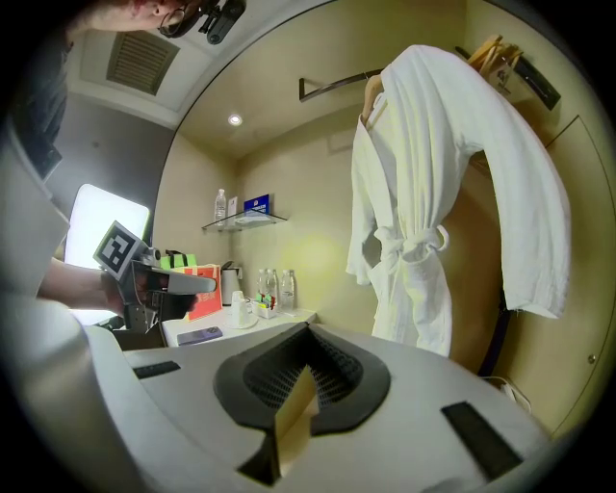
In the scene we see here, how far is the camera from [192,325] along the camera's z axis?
487 mm

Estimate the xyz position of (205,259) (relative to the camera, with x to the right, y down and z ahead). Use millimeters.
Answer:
(-719, 69, 894)

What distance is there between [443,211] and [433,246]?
0.273 feet

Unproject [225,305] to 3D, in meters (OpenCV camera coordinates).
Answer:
(-0.496, 0.335, 0.774)

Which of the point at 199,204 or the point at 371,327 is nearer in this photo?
the point at 371,327

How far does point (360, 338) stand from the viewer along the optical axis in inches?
3.26

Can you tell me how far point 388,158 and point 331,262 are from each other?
480 millimetres

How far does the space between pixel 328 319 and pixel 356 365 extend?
0.687 m

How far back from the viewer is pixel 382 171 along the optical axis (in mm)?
327

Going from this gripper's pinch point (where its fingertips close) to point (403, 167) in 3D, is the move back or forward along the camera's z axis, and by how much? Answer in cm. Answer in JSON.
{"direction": "forward", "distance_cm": 18.3}

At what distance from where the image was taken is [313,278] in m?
0.725

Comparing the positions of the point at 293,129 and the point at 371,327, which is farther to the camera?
the point at 293,129

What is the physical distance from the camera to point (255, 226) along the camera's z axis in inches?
36.83

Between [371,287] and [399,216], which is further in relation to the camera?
[371,287]

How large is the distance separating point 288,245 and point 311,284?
25.2cm

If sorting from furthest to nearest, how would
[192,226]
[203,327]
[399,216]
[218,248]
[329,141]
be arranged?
[218,248] > [192,226] > [329,141] > [203,327] > [399,216]

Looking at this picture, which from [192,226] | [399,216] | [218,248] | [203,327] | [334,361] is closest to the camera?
[334,361]

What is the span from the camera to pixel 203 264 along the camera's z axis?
2.889 feet

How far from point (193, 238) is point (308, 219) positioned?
2.534 feet

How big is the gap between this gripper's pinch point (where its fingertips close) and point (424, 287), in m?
0.269

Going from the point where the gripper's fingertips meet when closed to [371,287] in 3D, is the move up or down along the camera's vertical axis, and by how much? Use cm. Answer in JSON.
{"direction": "down", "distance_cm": 10.8}

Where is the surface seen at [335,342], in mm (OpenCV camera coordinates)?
(16, 56, 78)

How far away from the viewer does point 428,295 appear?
23.1 centimetres

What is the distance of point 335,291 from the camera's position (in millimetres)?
666

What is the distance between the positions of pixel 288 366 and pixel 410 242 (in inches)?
12.32

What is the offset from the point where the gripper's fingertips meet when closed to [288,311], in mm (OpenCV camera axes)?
(-100, 269, 616)

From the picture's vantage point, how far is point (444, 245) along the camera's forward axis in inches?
8.45
